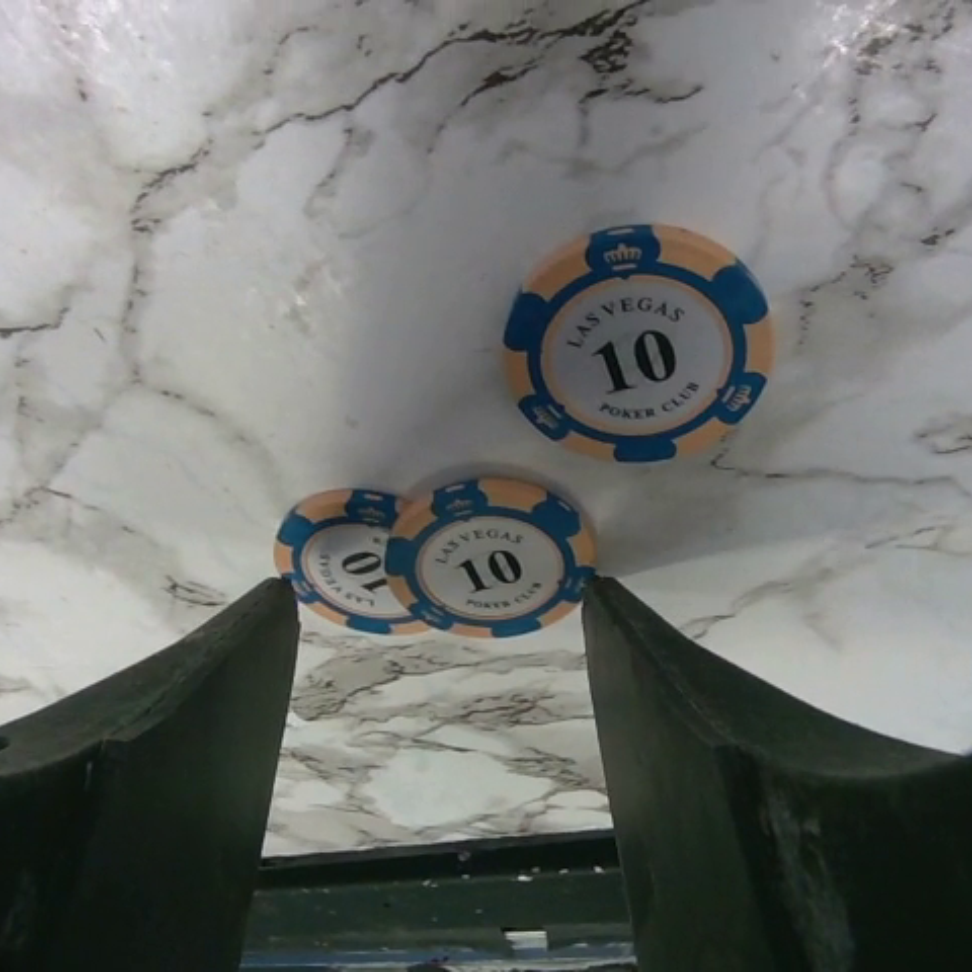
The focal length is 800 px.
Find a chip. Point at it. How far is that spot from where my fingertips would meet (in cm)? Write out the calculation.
Where the fingertips would meet: pixel (440, 595), depth ≈ 14.9 cm
Chip: pixel (640, 333), depth ≈ 11.8 cm
Forward = object depth − fingertip depth = 11.8 − 14.9 = -3.1 cm
Right of the fingertips ≈ 3.1 cm
Down from the fingertips ≈ -4.3 cm
Total distance = √(forward² + right² + down²) = √((-3.1)² + 3.1² + (-4.3)²) = 6.1 cm
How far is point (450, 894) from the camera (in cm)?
27.7
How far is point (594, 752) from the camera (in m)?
0.200
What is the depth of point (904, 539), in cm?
13.9
